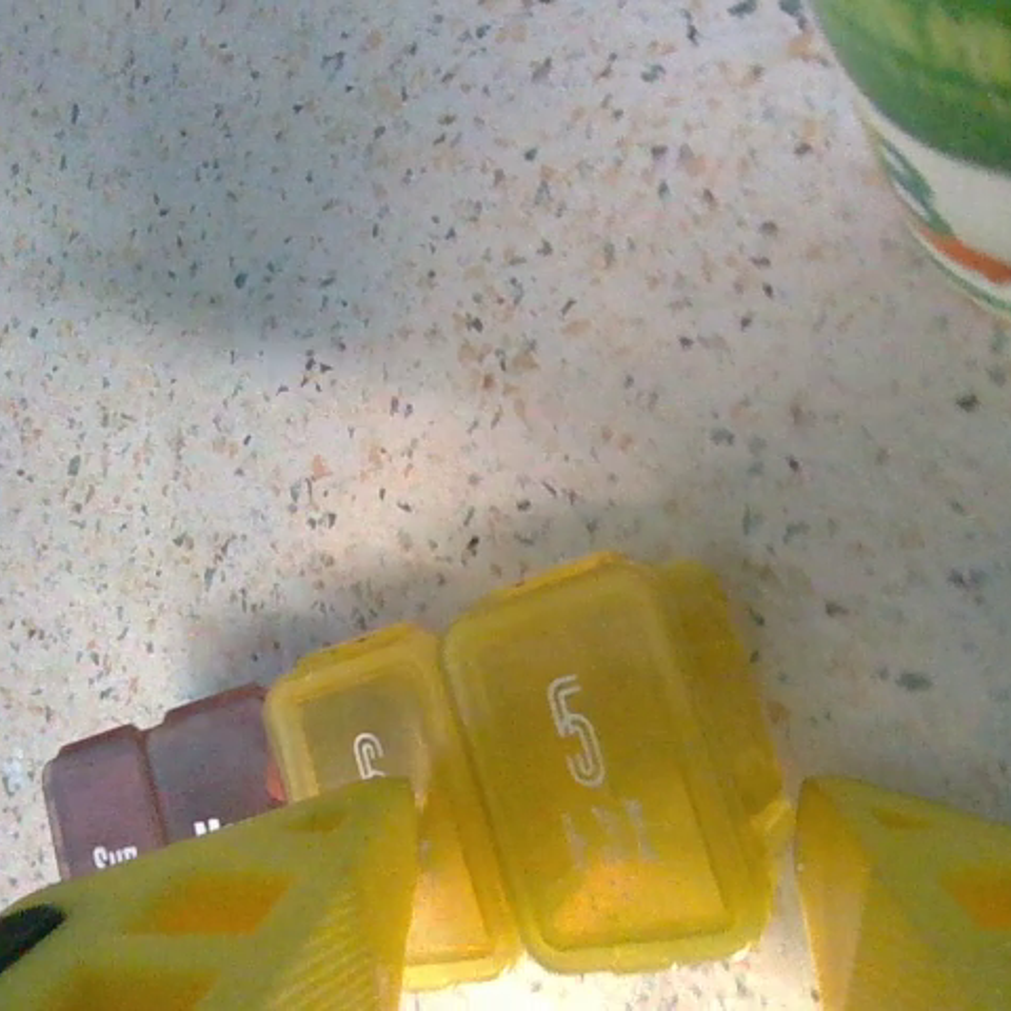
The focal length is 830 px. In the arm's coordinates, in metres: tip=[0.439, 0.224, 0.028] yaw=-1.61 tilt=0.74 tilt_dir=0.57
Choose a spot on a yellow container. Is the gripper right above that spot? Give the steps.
Yellow container: at (599, 679)
Spot straight below the gripper: (607, 820)
Offset right in the picture ≈ 0.004 m
Offset up in the picture ≈ 0.016 m
Picture right, in the arm's axes = (cos(yaw), sin(yaw)) = (cos(-1.61), sin(-1.61)) = (-0.039, -0.999)
Picture up, in the arm's axes = (-sin(yaw), cos(yaw)) = (0.999, -0.039)
Move = offset right × picture right + offset up × picture up = 0.004 × (-0.039, -0.999) + 0.016 × (0.999, -0.039) = (0.016, -0.005) m
Goal = tip + move = (0.439, 0.224) + (0.016, -0.005) = (0.455, 0.219) m
Distance to move = √(0.016² + (-0.005)²) = 0.017 m
Lined up (within 0.02 m)? 0.017 < 0.02, so yes
